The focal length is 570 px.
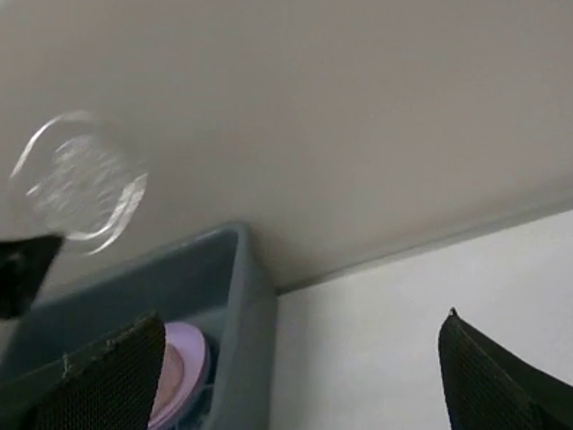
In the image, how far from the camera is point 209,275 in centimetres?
91.4

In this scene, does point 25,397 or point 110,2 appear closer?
point 25,397

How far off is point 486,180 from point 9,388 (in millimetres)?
728

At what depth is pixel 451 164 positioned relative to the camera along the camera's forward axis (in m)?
0.736

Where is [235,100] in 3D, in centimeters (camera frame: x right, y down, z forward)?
(-6.1, -13.7, 70.8)

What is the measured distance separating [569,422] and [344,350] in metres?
0.713

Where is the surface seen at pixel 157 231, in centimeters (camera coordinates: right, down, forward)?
(-19.8, 2.7, 89.3)

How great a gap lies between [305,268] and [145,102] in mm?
354

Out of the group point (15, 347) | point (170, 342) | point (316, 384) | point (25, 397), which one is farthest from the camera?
point (15, 347)

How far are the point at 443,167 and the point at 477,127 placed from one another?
0.073m

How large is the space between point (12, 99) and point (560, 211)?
72.4cm

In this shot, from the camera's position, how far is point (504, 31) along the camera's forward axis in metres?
0.605

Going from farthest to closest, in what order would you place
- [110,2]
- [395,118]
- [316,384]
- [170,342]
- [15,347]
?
[15,347]
[170,342]
[316,384]
[395,118]
[110,2]

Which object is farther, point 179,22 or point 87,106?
point 87,106

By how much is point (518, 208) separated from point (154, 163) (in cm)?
50.5

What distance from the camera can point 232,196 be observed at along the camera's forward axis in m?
0.822

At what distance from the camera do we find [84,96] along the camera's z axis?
0.728m

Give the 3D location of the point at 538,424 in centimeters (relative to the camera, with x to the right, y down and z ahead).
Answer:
(3.6, 3.0, 7.7)

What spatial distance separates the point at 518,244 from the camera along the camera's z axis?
73.6 centimetres

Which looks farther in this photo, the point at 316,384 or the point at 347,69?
the point at 316,384

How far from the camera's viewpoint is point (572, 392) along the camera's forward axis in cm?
8.8

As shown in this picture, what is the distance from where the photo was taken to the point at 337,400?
2.362 ft

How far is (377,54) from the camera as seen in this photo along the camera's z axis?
0.642m
